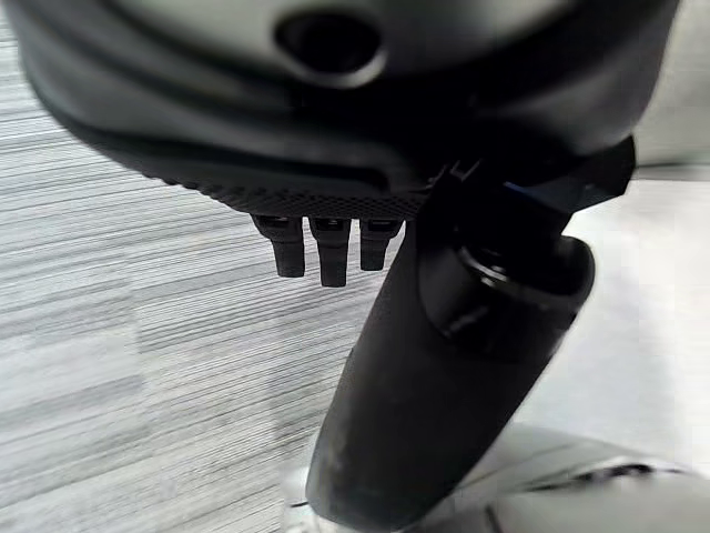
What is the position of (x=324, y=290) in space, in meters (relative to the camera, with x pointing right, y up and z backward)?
(-0.079, -0.018, -0.567)

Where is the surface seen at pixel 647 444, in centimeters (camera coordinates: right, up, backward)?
(17.3, -10.4, -21.0)

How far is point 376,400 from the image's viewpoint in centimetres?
9.4

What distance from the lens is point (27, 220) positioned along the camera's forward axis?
50.5cm

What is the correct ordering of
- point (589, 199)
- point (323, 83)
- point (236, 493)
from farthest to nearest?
point (236, 493), point (589, 199), point (323, 83)

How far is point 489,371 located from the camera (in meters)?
0.079

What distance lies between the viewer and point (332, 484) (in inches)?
4.24

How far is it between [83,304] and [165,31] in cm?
60.2

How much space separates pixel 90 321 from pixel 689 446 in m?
0.666

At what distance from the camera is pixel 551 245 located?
7.7cm

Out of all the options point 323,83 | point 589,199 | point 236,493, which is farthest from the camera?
point 236,493

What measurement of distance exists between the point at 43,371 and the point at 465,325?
2.053 ft

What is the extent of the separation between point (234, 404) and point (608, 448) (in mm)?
463

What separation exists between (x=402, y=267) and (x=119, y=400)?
0.559m

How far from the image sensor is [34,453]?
0.439 m

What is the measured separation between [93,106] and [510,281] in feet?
0.262

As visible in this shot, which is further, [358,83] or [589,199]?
[589,199]

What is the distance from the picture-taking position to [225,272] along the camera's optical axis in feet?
1.782

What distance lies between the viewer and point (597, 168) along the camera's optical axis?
0.217 feet

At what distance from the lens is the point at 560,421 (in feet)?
0.830

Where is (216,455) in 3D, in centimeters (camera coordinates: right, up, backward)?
(-22.0, -25.1, -48.1)

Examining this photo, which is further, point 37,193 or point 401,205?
point 37,193

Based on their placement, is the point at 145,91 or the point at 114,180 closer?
the point at 145,91
